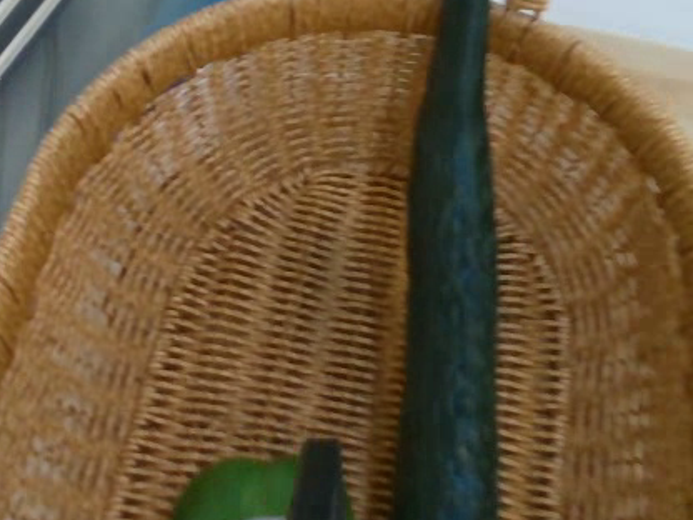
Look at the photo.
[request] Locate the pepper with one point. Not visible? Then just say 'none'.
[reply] [232, 510]
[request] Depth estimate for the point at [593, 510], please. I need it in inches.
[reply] 15.1 inches
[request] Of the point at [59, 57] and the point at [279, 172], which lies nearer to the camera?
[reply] The point at [279, 172]
